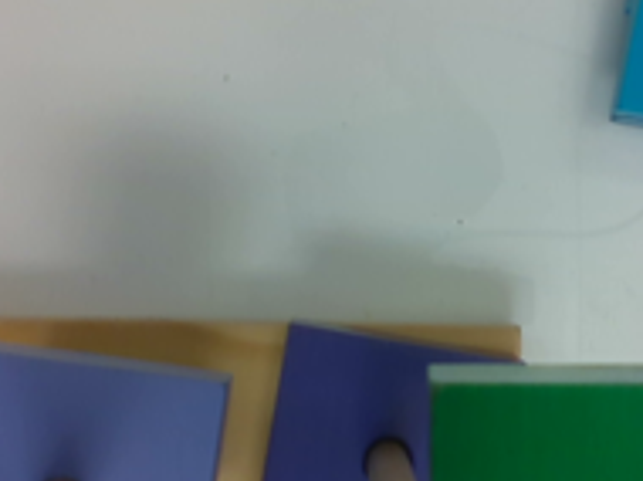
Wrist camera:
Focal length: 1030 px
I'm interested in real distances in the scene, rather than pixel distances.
> Kindly provide the distance between the spot at (597, 428) and the spot at (123, 296).
It's about 11.1 in.
> So how far away from us is the spot at (563, 357) in this picture?
14.4 in from the camera.
> Compare the depth of the spot at (353, 215) and the spot at (597, 428). Which is farther?
The spot at (353, 215) is farther.
> depth of the spot at (133, 181)
Maybe 14.5 in.
> Distance of the spot at (28, 86) from the lens?
The depth is 14.5 in.
> What's the depth to the spot at (123, 296)?
It's about 14.5 in away.
